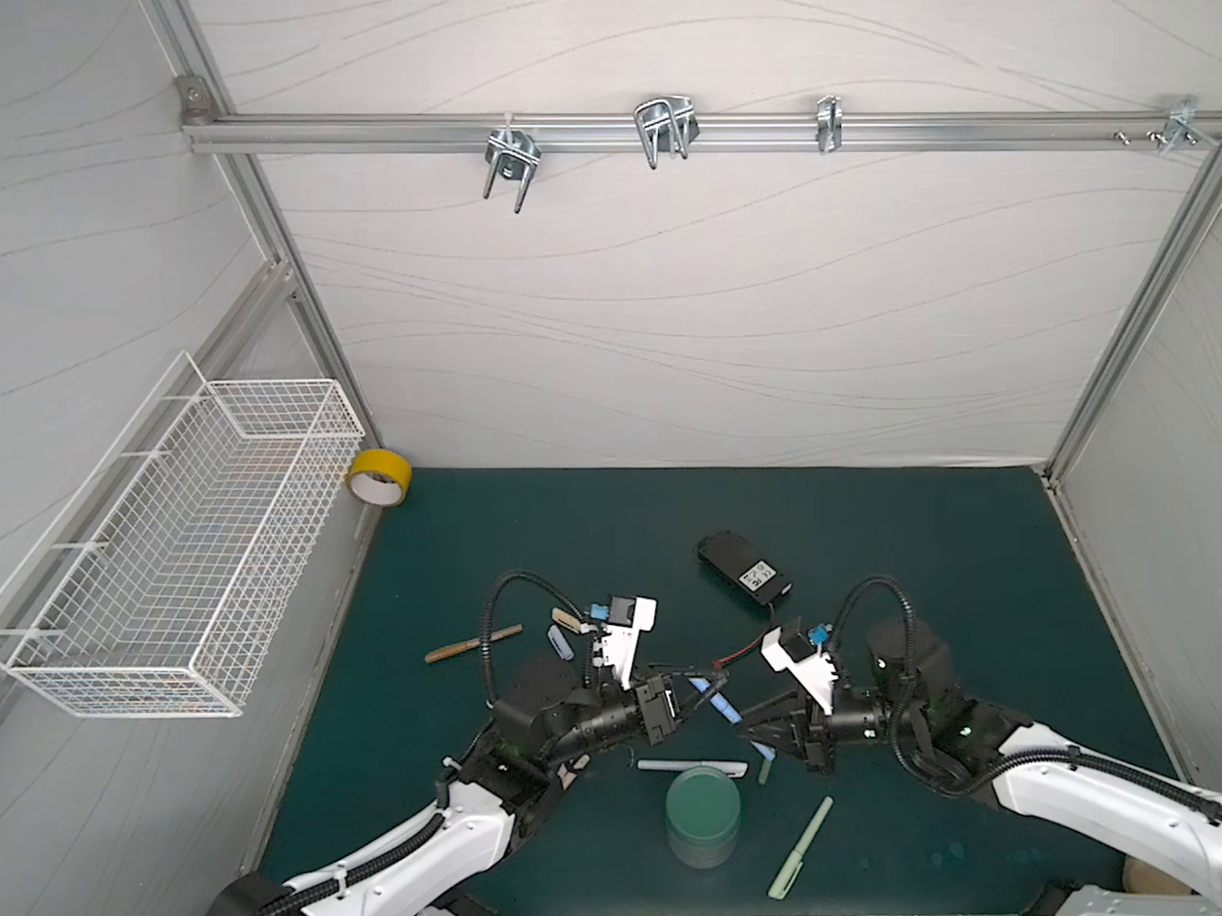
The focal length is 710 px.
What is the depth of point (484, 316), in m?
1.036
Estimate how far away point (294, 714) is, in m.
0.990
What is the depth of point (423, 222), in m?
0.929
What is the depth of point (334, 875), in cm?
45.9
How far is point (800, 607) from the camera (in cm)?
107.0
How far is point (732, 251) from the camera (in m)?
0.944
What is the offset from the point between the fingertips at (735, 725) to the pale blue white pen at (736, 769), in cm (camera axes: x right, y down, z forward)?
0.9, 9.2, 14.0
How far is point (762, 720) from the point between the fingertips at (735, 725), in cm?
4.2
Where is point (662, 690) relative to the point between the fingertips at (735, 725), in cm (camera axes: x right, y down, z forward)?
-7.5, -5.1, -5.8
